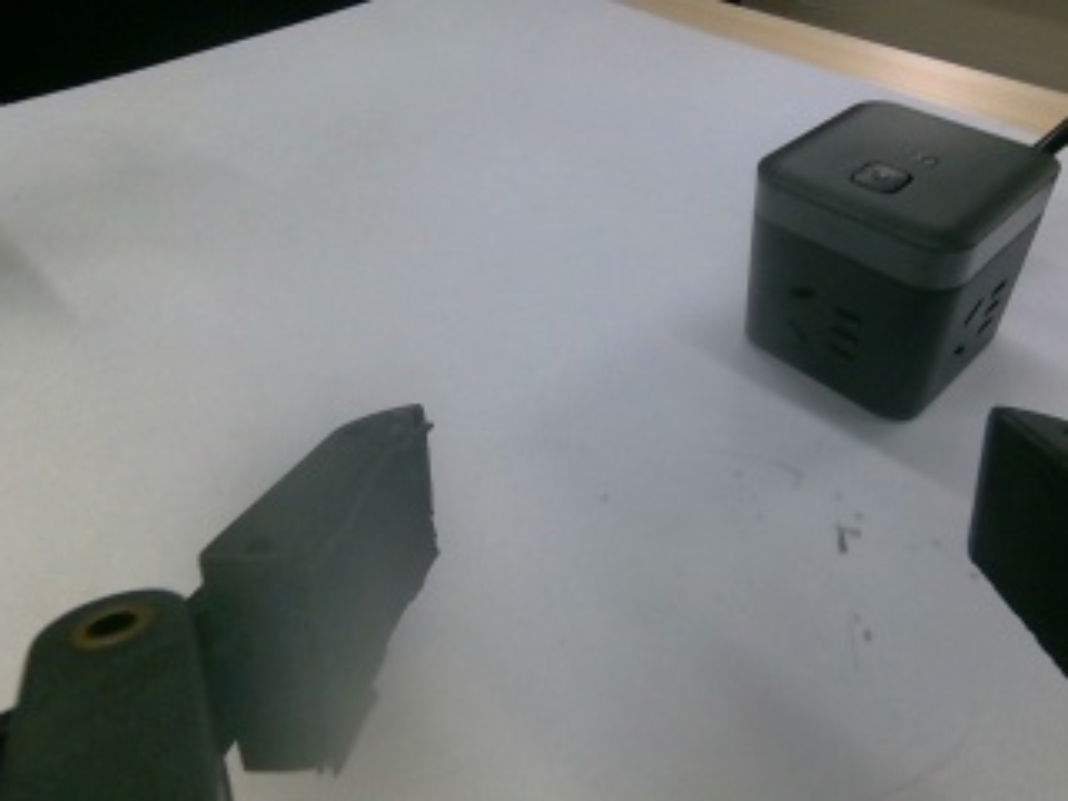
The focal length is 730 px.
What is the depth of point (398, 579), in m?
0.086
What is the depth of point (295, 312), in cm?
24.5
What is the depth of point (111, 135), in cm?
35.2
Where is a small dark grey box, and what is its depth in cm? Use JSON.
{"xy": [899, 195], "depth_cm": 17.1}
